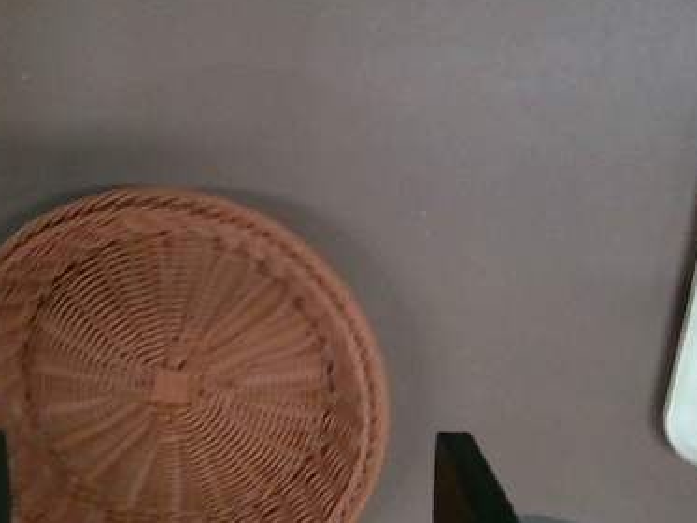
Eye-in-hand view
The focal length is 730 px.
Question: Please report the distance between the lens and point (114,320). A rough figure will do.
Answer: approx. 49 cm

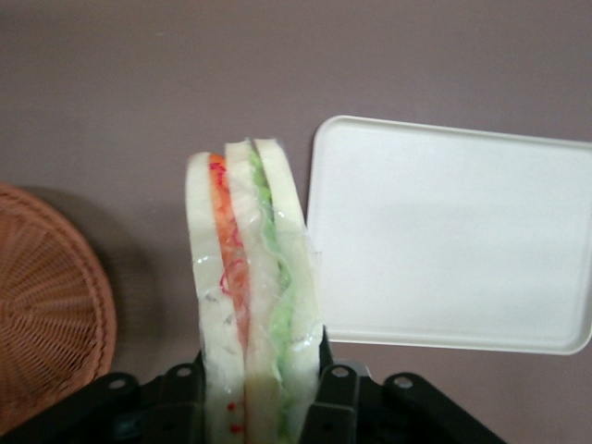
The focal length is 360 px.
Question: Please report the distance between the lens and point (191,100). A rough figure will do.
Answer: approx. 40 cm

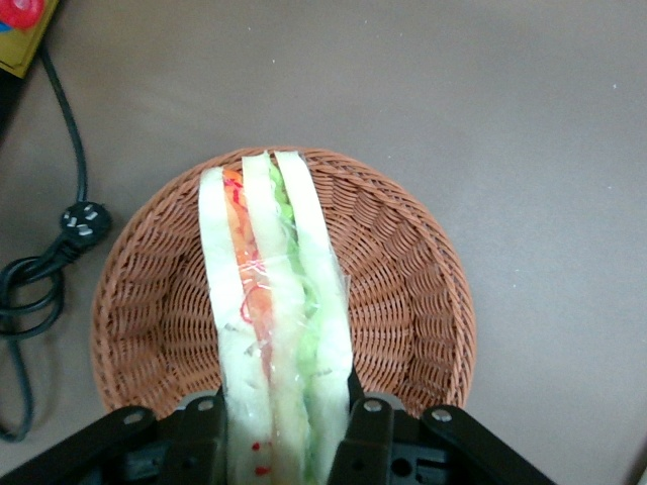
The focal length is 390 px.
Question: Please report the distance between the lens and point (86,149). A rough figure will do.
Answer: approx. 35 cm

